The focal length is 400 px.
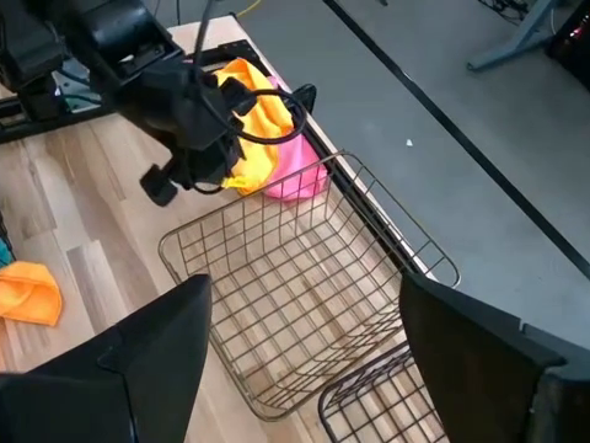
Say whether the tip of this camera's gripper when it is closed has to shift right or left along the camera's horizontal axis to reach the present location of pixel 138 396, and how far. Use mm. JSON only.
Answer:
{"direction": "left", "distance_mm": 29}

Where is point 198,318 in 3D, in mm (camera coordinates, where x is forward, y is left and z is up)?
(89, 22, -22)

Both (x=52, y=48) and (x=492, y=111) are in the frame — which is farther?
(x=492, y=111)

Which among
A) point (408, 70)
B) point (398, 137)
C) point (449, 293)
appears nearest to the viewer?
point (449, 293)

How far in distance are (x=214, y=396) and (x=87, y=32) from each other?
1.328ft

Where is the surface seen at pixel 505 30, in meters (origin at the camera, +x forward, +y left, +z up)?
(2.701, -1.391, 1.265)

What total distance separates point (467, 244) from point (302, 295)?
1377 mm

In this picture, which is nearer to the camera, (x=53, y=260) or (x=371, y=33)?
(x=53, y=260)

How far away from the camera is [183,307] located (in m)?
0.082

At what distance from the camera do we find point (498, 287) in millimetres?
1646

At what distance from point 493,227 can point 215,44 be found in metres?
1.495

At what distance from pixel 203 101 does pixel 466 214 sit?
1673mm

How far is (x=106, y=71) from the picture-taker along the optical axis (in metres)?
0.359

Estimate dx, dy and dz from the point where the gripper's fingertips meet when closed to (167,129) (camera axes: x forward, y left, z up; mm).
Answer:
(265, 126, 105)

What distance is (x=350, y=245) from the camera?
612 mm

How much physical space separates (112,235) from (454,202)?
1618 mm

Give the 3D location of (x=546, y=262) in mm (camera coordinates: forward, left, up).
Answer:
(1748, -1067, -176)

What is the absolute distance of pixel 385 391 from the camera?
507mm

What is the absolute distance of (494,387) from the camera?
2.76 inches

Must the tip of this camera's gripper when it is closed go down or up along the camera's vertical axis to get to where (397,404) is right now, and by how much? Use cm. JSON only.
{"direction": "down", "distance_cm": 20.7}

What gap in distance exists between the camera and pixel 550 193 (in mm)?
1967

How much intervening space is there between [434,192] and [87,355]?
1918 mm

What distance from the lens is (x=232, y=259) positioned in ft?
1.860

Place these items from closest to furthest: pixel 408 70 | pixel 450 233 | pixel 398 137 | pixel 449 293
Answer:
pixel 449 293, pixel 450 233, pixel 398 137, pixel 408 70

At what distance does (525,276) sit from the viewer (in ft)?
5.566

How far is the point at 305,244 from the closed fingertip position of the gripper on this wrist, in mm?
491

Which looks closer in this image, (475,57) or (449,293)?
(449,293)
